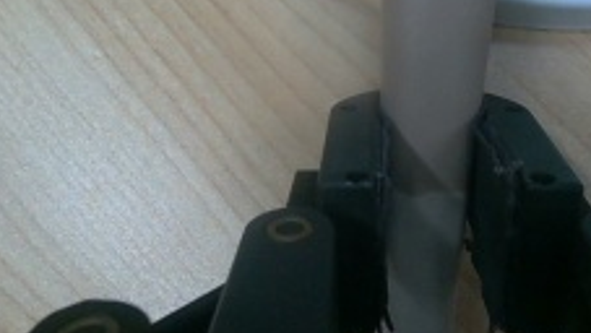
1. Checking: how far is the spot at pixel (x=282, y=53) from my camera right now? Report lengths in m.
About 0.123 m.
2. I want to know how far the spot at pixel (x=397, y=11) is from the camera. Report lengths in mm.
Roughly 75 mm.
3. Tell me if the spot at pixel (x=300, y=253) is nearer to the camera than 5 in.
Yes
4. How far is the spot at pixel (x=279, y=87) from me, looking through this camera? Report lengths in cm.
It's 12.2 cm away.
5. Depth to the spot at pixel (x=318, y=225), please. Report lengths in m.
Maybe 0.073 m.
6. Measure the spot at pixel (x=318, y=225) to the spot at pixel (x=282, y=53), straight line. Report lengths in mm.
It comes to 60 mm.
